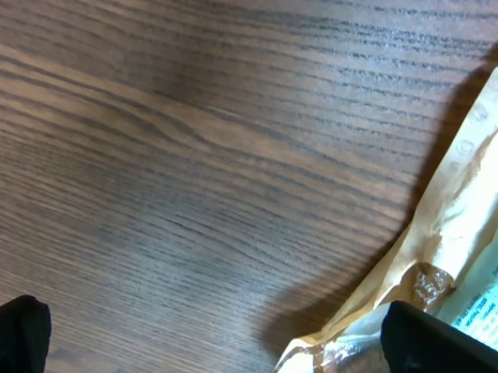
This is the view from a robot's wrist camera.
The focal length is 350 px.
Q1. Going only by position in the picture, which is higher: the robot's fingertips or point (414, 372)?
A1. The robot's fingertips.

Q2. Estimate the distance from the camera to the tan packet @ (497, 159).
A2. 12.0 cm.

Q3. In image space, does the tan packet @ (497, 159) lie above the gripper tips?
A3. Yes.

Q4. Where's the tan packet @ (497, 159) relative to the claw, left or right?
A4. Right.

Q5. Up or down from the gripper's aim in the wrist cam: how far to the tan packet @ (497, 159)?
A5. 3.0 cm up.

